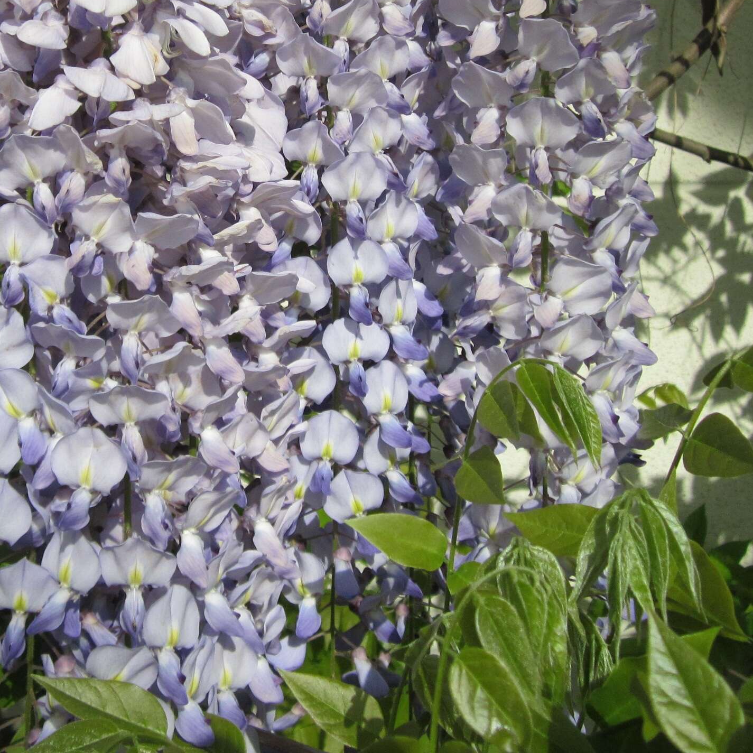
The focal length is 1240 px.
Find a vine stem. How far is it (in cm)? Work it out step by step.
Location: (698, 416)
Edge pixels: (664, 485), (730, 355)
Apparent span = √((730 − 664)² + (485 − 355)²) = 146 px
True span ≈ 3.5 cm
Depth = focal length × true span / apparent span = 1240 × 3.5 / 146 = 29.7 cm
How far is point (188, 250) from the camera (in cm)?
29.5
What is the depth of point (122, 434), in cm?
28.3
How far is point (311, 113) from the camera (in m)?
0.329
